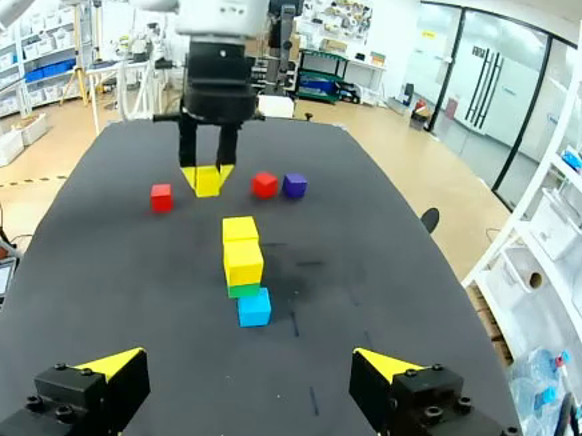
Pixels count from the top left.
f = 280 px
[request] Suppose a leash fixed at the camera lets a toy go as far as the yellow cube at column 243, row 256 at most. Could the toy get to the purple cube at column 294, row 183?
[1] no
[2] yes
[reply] [1]
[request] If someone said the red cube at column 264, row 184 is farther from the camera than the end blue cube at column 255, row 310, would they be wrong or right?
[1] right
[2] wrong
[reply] [1]
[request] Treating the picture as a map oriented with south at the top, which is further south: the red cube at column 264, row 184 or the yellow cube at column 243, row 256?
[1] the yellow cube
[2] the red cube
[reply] [2]
